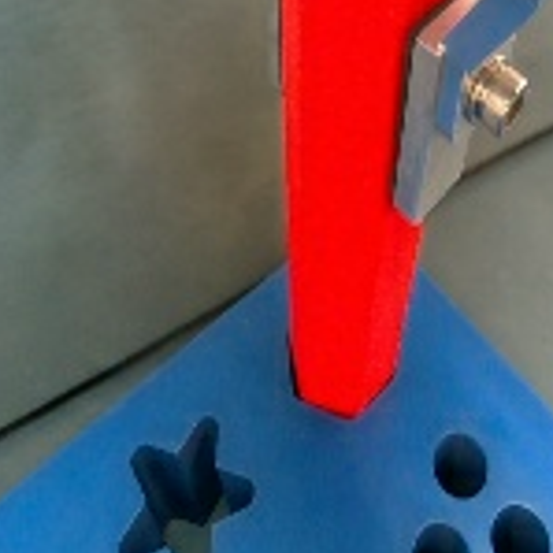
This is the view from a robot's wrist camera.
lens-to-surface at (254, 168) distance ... 0.298 m
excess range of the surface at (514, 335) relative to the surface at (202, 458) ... 0.047 m
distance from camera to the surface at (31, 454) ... 0.278 m
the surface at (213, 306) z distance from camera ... 0.299 m
